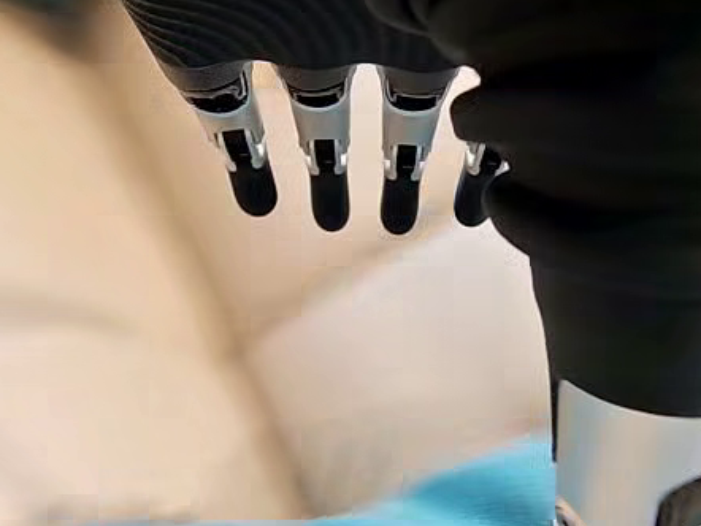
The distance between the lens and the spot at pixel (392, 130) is 0.173 m.
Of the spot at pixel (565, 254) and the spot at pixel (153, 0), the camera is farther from the spot at pixel (153, 0).
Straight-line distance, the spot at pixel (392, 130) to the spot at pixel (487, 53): 0.119 m.
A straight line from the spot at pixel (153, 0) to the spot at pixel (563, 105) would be 0.068 m long.
